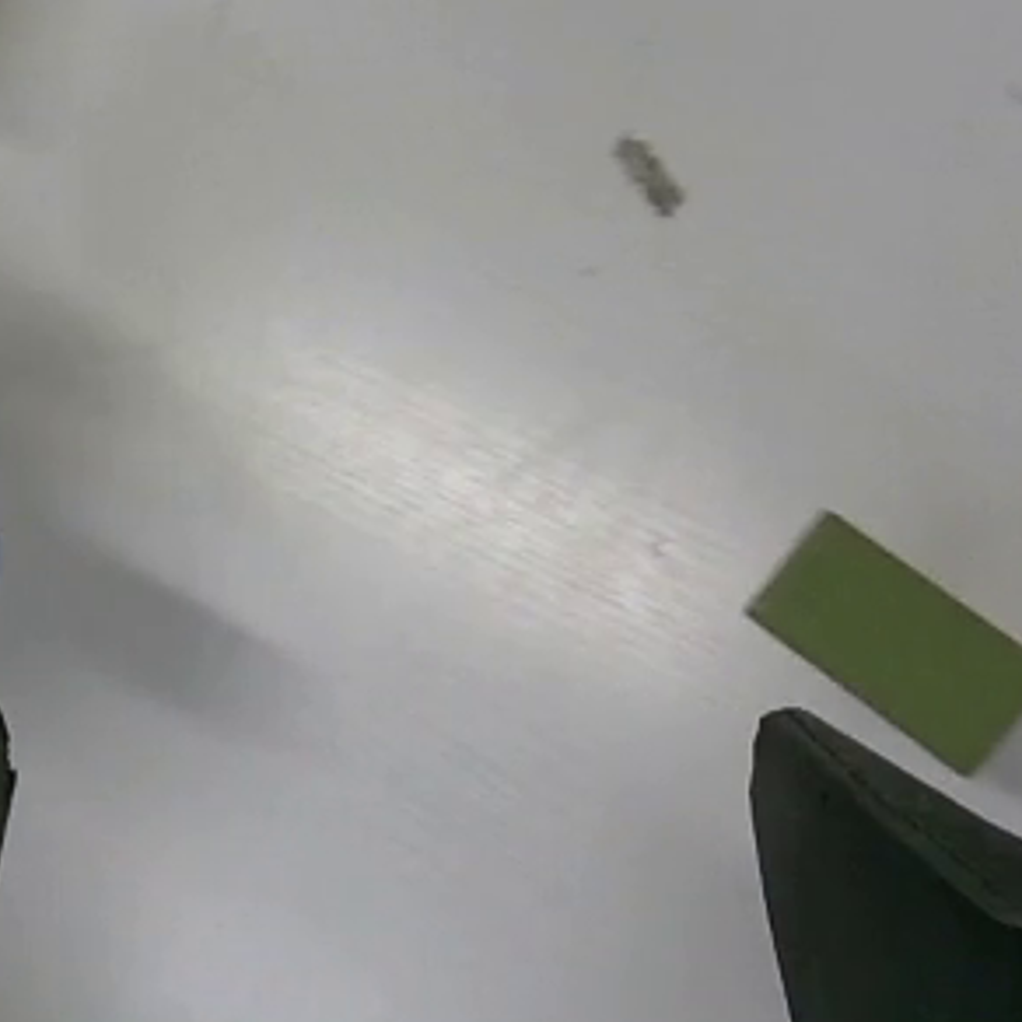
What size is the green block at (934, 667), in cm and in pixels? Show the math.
True size ≈ 5.9 cm
Opposite edges: (788, 560), (1014, 726)
Size in pixels = √((1014 - 788)² + (726 - 560)²) = 280 px
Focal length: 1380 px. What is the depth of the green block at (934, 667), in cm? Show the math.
Depth = focal length × true size / size in pixels = 1380 × 5.9 / 280 = 29.1 cm
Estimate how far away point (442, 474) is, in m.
0.460
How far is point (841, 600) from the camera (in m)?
0.304
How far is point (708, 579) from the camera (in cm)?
43.1
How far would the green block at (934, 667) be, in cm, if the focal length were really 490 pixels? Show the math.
Depth = focal length × true size / size in pixels = 490 × 5.9 / 280 = 10.3 cm
